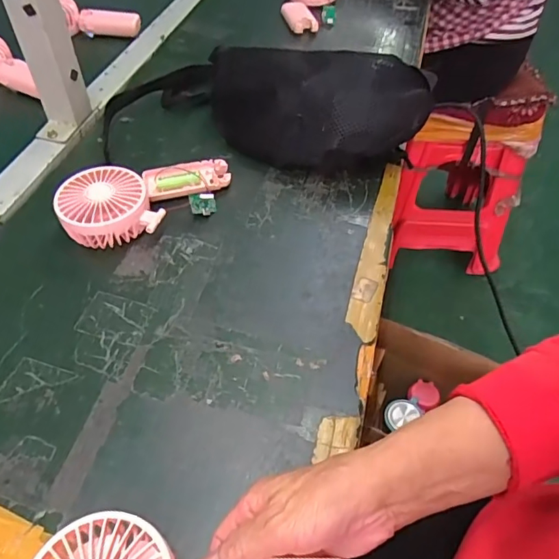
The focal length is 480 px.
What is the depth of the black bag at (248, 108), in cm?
57.0
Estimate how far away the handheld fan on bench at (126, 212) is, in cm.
51.0
